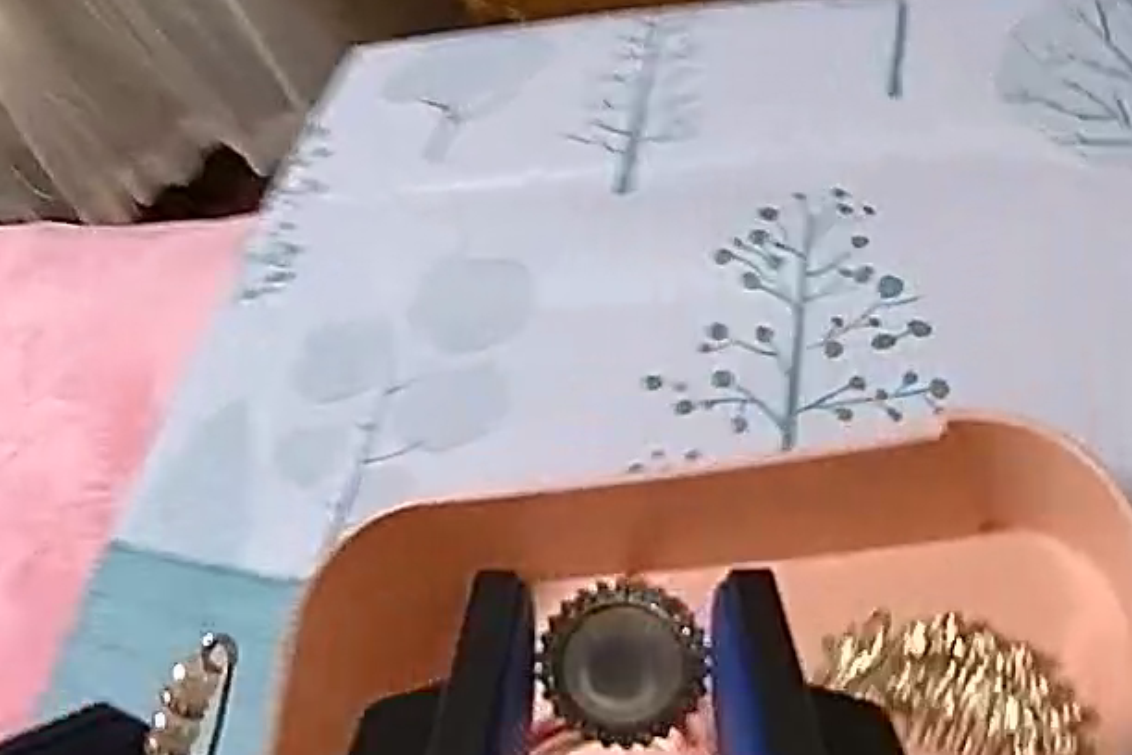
Jaw opening for the round dark-rimmed brooch at 620,665? (Unit: cm) Number only.
1.9

Find the depth of the tray at 1060,498. (Unit: cm) Number only.
20.2

